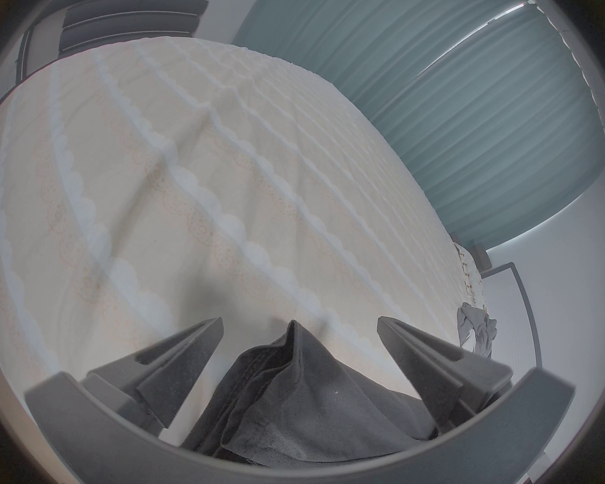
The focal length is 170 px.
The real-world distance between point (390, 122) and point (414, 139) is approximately 23.0 cm.
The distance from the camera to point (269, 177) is 16.4 cm.
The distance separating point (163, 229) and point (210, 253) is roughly 3.5 cm.
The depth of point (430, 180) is 119.1 cm.
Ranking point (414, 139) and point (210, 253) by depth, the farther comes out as point (414, 139).
